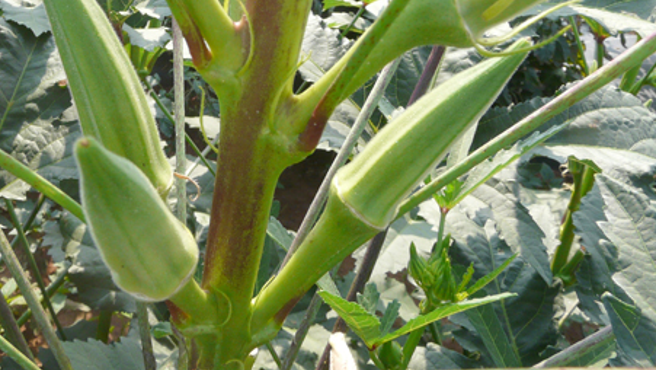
The camera is separated from the ridged okra pod located at (463, 8) by 0.255 meters.
The small okra pod located at (134, 226) appears at a camera distance of 0.252 meters.
The distance from the spot at pixel (141, 232) to the ridged okra pod located at (463, 8) is 0.115 meters.
The range from the camera to the green okra pod located at (384, 179) is 0.278 meters.
Along the camera's viewing axis, the spot at pixel (450, 15) is 0.253 meters out.
The spot at pixel (153, 262) appears at a camera distance of 0.259 meters.
From the lens, the spot at pixel (141, 232) is about 0.254 meters away.
